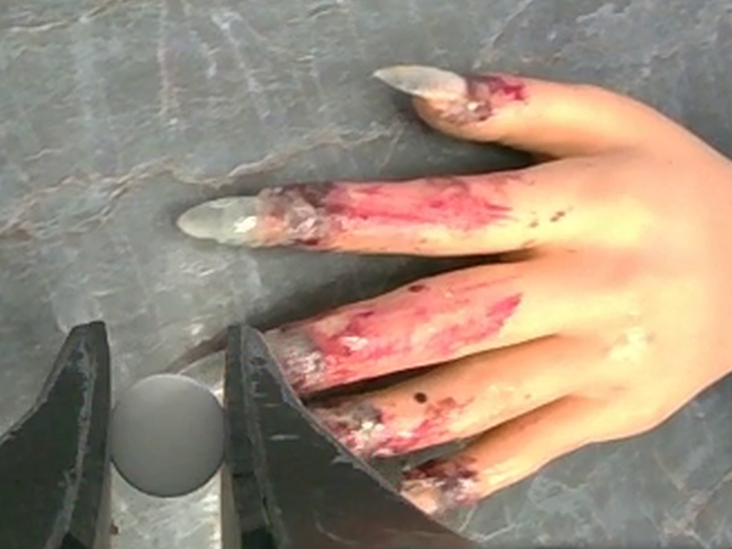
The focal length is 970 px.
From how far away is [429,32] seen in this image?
0.243 metres

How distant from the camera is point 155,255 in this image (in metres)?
0.183

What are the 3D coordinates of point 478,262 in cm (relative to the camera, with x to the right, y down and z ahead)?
(2.4, -0.3, 22.8)

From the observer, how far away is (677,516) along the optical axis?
1.016ft

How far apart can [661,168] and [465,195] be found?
65mm

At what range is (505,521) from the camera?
0.254 m

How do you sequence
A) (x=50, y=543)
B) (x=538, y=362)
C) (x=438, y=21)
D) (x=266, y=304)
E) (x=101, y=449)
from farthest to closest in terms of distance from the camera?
1. (x=438, y=21)
2. (x=538, y=362)
3. (x=266, y=304)
4. (x=101, y=449)
5. (x=50, y=543)

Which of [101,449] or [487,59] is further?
[487,59]

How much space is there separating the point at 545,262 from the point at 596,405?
0.128 feet

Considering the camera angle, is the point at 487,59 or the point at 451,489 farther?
the point at 487,59

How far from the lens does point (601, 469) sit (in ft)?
0.931

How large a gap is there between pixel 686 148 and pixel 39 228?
0.559 feet

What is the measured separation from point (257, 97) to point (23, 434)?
0.393ft

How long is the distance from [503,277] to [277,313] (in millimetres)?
48

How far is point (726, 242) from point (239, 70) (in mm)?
131

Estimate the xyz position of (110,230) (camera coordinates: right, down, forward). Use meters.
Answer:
(-0.048, -0.008, 0.176)

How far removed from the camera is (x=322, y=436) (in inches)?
4.06

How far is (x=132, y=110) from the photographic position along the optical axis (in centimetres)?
18.1

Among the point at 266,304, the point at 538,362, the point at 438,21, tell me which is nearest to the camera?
the point at 266,304

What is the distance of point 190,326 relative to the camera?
188 millimetres

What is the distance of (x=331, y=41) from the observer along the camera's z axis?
219mm

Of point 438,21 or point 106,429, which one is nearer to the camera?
point 106,429

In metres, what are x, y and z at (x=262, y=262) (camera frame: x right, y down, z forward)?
(-0.022, -0.003, 0.201)
